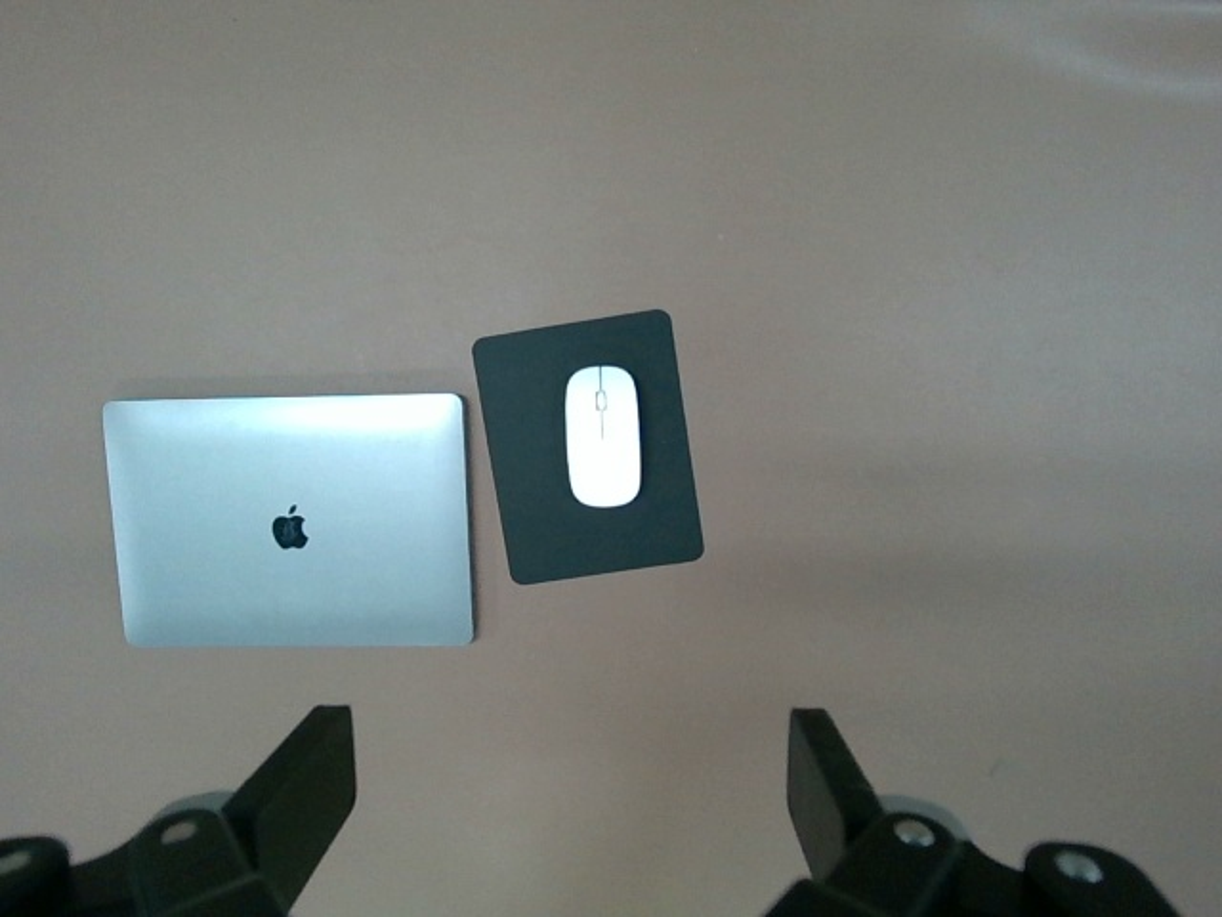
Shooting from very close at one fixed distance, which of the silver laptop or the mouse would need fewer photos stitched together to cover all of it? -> the mouse
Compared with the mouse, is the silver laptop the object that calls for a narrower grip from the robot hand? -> no
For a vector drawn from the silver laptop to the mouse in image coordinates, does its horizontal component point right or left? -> right
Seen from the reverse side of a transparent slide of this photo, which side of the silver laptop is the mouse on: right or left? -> left
